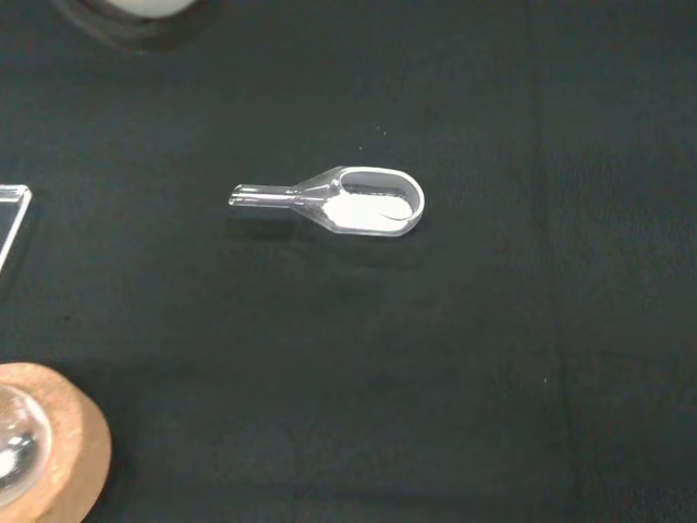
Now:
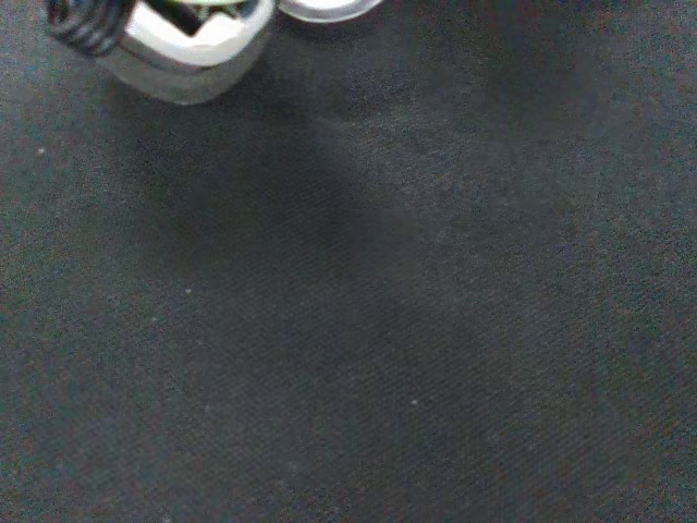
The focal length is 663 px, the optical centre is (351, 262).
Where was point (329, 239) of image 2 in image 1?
[402, 339]
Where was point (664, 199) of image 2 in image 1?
[526, 312]
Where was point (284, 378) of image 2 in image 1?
[391, 388]
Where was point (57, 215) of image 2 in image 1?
[309, 340]
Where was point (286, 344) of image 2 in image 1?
[391, 376]
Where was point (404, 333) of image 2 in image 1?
[431, 369]
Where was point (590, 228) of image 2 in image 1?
[497, 325]
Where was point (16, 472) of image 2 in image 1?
[312, 422]
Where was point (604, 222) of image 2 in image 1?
[502, 323]
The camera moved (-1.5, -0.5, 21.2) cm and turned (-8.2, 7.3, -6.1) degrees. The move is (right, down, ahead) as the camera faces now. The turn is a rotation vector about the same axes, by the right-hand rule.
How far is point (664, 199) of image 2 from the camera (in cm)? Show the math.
Match in image 1: (526, 312)
Lens distortion: small
Without the rotation = (526, 312) rotated by (8.2, -7.3, 6.1) degrees = (437, 230)
Disparity in x = 437 − 664 = -227 px
Pixels from centre = 437 − 351 = 86 px
Depth = (focal length × move right − pixels from centre × move ahead) / disparity = (663 × (-1.5) − 86 × 21.2) / (-227) = (-994.5 − 1823.2) / (-227) = -2817.7 / (-227) = 12.4 cm
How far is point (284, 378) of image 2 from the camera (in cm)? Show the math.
Match in image 1: (391, 388)
Lens distortion: small
Without the rotation = (391, 388) rotated by (8.2, -7.3, 6.1) degrees = (298, 291)
Disparity in y = 291 − 378 = -87 px
Pixels from centre = 291 − 262 = 29 px
Depth = (focal length × move down − pixels from centre × move ahead) / disparity = (663 × (-0.5) − 29 × 21.2) / (-87) = (-331.5 − 614.8) / (-87) = -946.3 / (-87) = 10.9 cm
